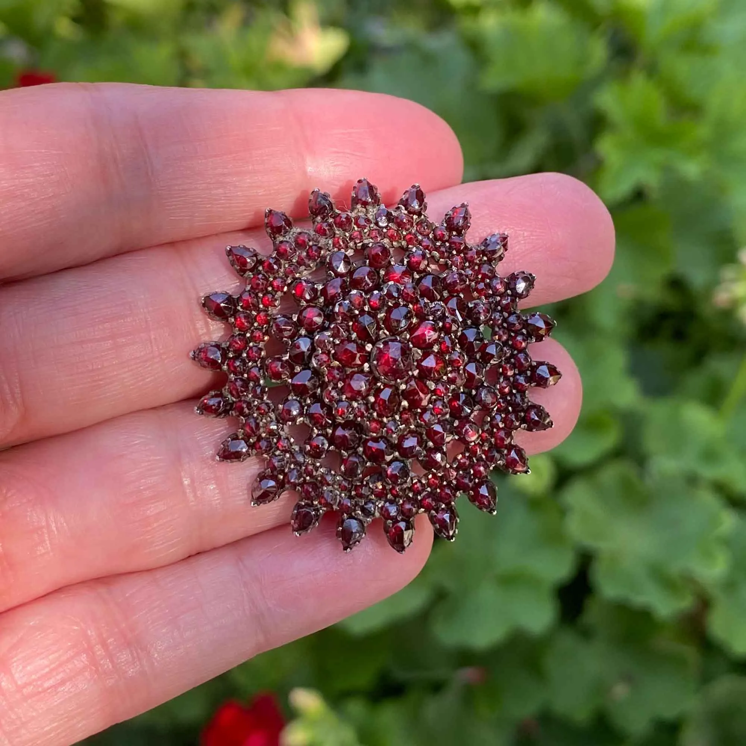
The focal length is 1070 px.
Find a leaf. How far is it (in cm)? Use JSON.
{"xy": [647, 535], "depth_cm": 30.1}
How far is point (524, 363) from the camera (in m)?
0.234
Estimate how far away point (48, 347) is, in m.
0.224
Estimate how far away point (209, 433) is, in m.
0.238
